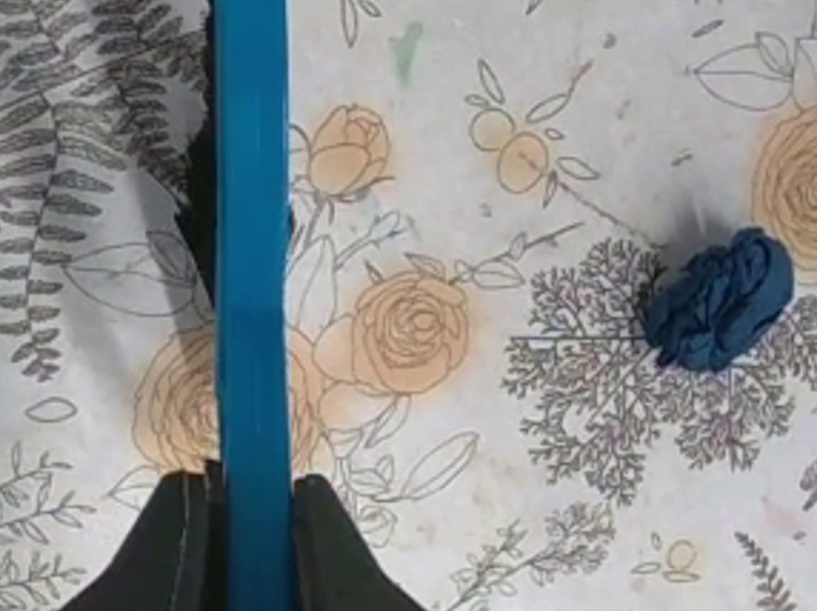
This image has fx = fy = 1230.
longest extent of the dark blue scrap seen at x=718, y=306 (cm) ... 3.5
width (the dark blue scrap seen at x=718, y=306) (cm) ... 2.2
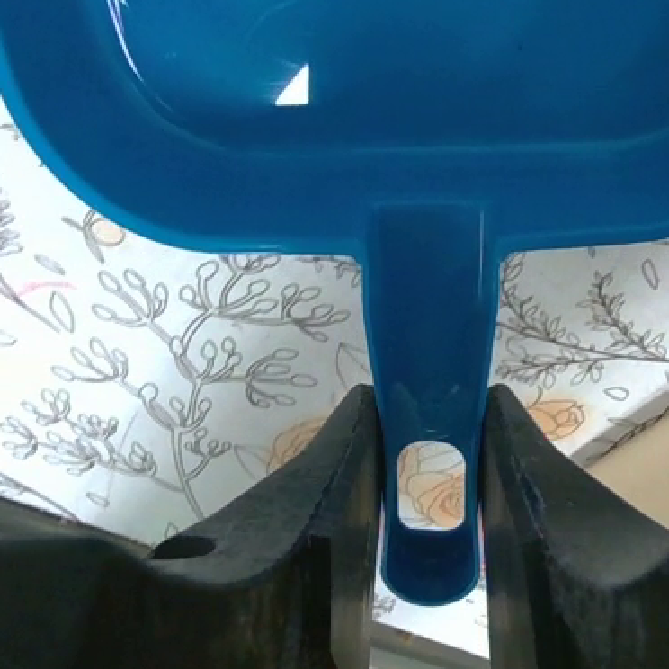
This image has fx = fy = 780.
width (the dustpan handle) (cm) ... 1.7
